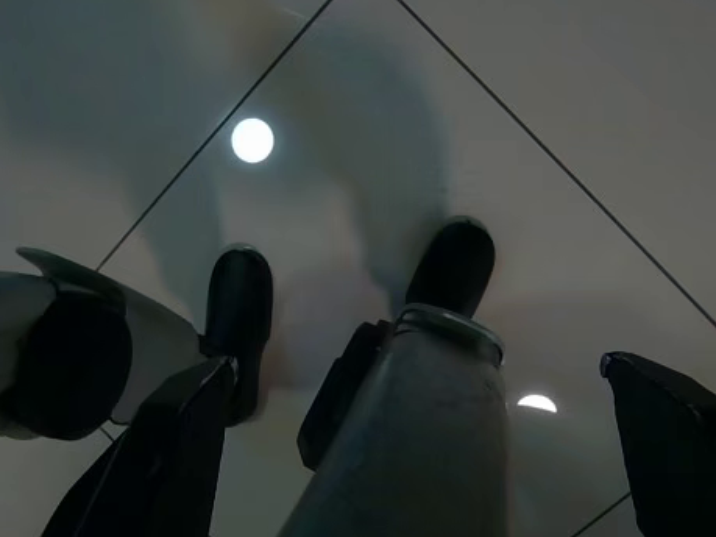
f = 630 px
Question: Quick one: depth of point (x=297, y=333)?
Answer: Seen from the camera, point (x=297, y=333) lies at a depth of 69.0 cm.

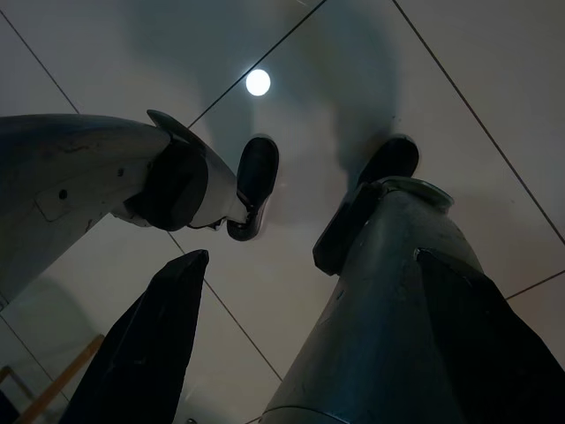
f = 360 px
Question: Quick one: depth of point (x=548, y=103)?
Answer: Seen from the camera, point (x=548, y=103) lies at a depth of 52.0 cm.

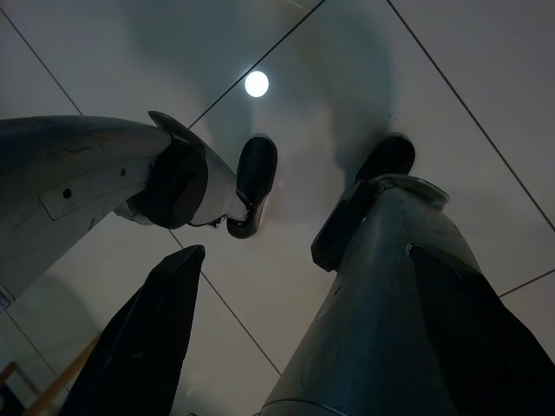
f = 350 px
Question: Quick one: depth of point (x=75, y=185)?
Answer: Seen from the camera, point (x=75, y=185) lies at a depth of 18.6 cm.

